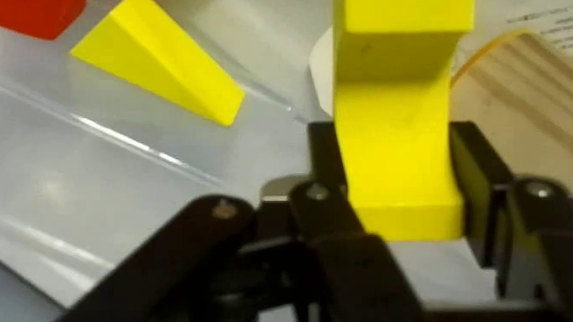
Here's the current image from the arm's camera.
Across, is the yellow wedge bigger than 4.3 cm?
no
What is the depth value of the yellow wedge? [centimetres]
about 23.6 cm
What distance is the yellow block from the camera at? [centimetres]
about 16.9 cm
